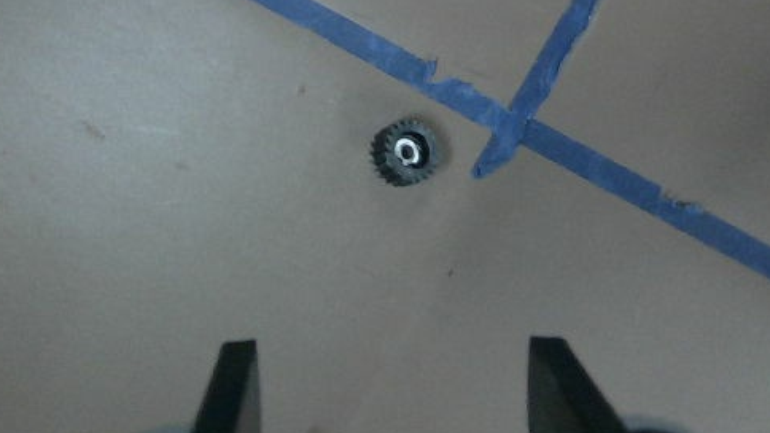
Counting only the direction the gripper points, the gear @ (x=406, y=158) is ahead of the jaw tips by 10.2 centimetres.
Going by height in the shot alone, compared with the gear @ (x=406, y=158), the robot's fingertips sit lower.
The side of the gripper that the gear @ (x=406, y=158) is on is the right.
